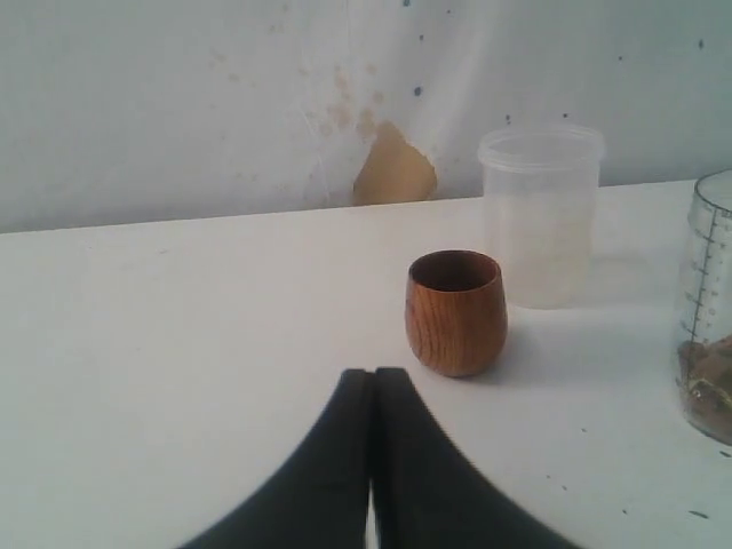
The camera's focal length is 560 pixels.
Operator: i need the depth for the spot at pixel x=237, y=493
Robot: Looks like 34.3 centimeters.
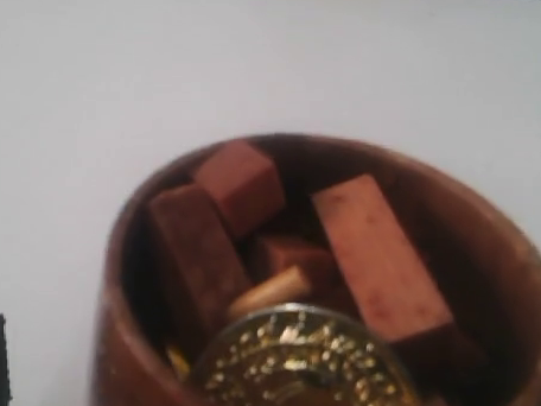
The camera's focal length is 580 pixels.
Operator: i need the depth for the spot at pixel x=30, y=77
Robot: Looks like 28.5 centimeters.
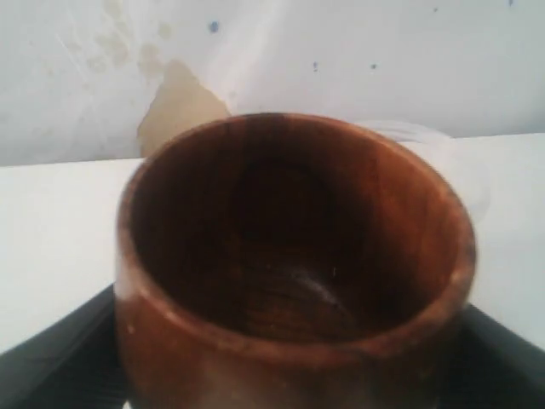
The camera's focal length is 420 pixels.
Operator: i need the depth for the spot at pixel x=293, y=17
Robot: Looks like 48.3 centimeters.
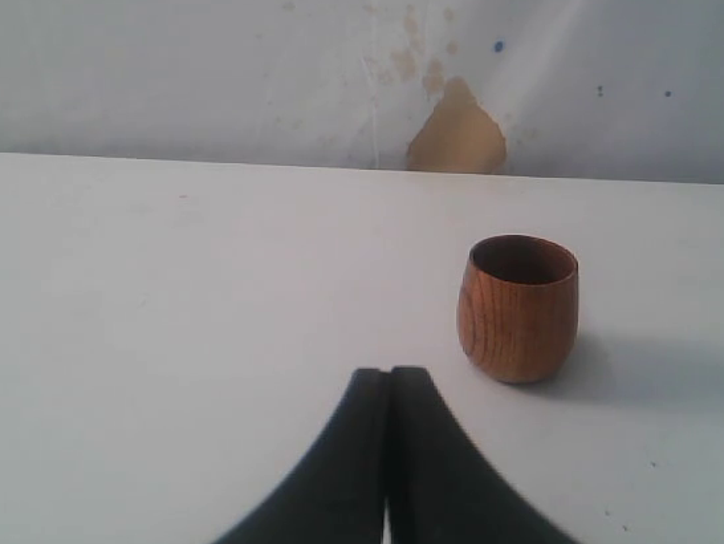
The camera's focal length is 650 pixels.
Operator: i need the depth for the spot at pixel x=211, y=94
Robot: Looks like 74.2 centimeters.
